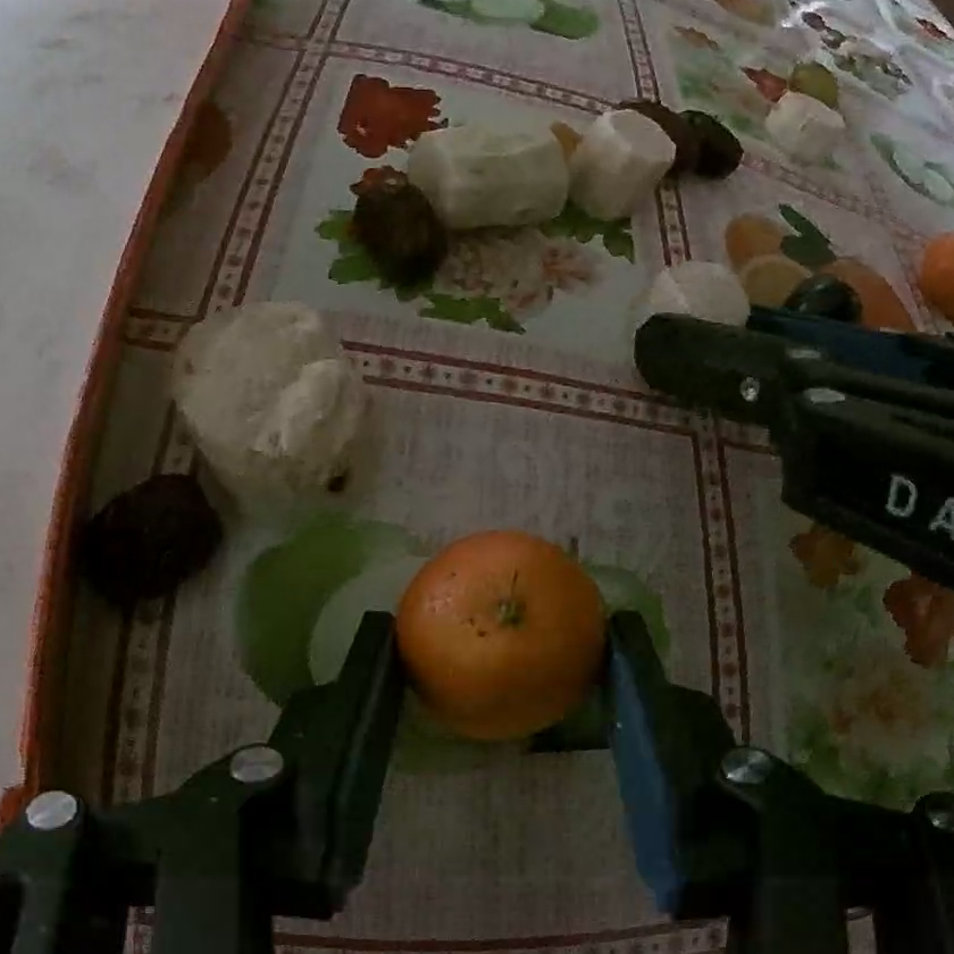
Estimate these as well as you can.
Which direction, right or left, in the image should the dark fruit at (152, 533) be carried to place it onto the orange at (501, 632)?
right
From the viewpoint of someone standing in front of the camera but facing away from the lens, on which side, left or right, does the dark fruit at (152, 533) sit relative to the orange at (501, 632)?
left
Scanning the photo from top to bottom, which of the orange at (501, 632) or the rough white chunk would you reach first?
the rough white chunk
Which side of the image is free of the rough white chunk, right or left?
right
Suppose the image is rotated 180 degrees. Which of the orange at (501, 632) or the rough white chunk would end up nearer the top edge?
the orange
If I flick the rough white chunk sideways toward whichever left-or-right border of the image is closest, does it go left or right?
left
